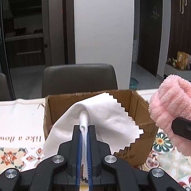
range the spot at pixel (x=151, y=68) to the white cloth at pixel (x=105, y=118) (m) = 3.29
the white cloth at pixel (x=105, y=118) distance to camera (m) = 0.12
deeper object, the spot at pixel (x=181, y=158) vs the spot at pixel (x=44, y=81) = spot at pixel (x=44, y=81)
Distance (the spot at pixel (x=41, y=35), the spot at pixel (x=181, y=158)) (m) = 3.26
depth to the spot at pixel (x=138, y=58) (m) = 3.62
